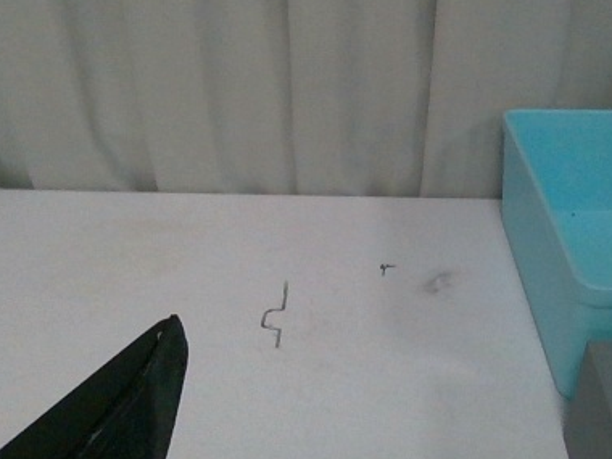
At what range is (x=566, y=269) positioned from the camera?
1.200 feet

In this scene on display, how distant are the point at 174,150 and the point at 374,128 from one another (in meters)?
0.19

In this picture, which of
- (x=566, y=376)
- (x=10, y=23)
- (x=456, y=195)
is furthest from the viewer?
(x=456, y=195)

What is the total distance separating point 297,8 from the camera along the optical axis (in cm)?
50.0

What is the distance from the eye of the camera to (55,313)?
0.52m

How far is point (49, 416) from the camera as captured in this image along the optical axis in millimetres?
81

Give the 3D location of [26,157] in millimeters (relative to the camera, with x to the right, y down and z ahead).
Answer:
(-262, -70, 634)

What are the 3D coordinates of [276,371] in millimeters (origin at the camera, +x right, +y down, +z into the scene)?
(-19, 96, 450)

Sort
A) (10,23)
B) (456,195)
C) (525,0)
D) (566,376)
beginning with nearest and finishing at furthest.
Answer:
(566,376), (525,0), (10,23), (456,195)

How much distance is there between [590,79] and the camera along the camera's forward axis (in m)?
0.53

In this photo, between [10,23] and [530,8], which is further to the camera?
[10,23]

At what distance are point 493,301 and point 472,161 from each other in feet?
0.49

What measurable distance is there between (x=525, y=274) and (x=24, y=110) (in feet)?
1.48

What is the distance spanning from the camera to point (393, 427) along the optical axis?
0.40 metres

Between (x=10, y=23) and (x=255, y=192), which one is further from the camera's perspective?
(x=255, y=192)

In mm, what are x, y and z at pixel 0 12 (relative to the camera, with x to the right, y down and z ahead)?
(-241, -173, 526)

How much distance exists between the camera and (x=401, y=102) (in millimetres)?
551

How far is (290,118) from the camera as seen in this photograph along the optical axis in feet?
1.89

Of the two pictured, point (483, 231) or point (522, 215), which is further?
point (483, 231)

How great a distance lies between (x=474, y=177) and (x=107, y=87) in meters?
0.34

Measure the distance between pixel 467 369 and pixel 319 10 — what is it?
293 millimetres

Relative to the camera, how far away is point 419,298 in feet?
1.64

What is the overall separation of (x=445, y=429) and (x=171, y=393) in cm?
33.3
